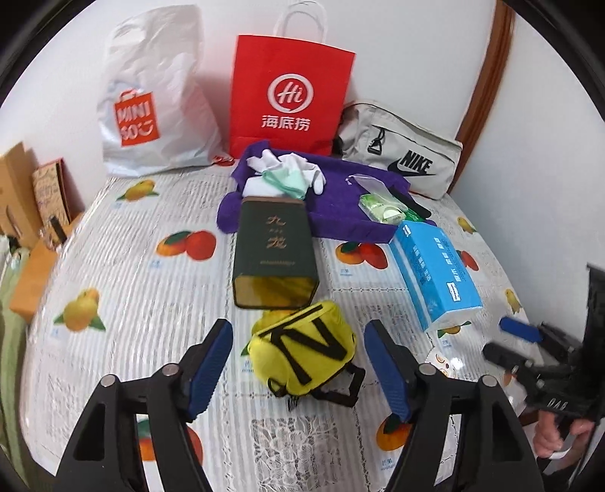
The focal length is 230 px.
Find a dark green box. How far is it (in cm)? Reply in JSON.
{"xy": [272, 250], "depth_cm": 22.0}
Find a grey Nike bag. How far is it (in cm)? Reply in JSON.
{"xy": [401, 151], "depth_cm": 44.8}
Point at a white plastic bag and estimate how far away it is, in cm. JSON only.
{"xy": [151, 106], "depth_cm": 24.9}
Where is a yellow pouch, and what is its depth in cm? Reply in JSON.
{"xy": [303, 352], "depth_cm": 20.4}
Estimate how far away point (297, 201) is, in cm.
28.1
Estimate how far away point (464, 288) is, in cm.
24.7
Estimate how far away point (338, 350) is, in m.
0.21
